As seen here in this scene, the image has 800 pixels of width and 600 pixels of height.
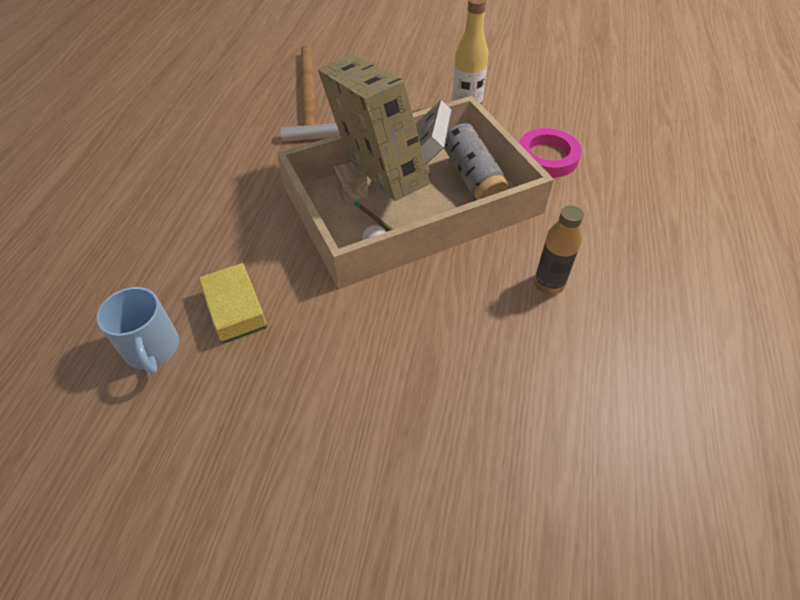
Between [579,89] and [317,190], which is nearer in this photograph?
[317,190]

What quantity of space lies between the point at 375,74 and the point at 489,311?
0.379 m

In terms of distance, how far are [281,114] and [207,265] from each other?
1.338ft

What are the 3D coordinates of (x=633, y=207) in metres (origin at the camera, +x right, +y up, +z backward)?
(0.404, 0.160, -0.976)

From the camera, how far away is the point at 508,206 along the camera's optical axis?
0.907m

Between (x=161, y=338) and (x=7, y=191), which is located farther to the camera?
(x=7, y=191)

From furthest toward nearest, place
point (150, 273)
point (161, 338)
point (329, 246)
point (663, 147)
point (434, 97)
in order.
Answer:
point (434, 97), point (663, 147), point (150, 273), point (329, 246), point (161, 338)

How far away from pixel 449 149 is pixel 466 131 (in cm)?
4.1

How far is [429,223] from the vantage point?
85.0 cm

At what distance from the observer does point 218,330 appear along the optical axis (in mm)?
782

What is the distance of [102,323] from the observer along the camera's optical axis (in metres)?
0.740

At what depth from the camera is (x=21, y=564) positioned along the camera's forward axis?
0.633 meters

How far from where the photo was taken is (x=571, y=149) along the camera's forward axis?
3.392ft

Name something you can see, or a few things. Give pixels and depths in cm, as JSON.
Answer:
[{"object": "mug", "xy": [143, 340], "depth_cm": 73.9}, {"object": "block", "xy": [350, 182], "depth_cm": 95.2}]

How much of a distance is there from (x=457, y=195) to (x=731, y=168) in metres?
0.513

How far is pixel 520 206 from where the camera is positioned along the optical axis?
0.922m

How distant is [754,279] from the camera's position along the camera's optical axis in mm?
878

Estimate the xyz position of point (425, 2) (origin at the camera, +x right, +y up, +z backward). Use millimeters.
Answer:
(64, 752, -1427)
